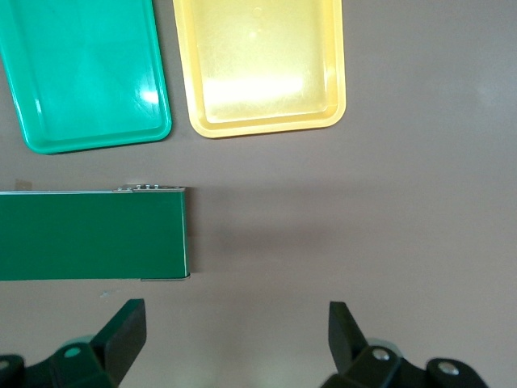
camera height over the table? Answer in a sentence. The camera is at 56.5 centimeters.
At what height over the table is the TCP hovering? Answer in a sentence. I'd estimate 41.6 centimeters.
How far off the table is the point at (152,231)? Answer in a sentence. It's 6.5 centimeters up.
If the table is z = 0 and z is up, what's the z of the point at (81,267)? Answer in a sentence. Its height is 7.2 centimeters.
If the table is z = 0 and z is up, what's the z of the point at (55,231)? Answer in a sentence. Its height is 6.9 centimeters.
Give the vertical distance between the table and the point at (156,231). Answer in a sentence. Its height is 6.5 centimeters.
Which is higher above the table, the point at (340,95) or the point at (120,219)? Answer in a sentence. It's the point at (120,219).
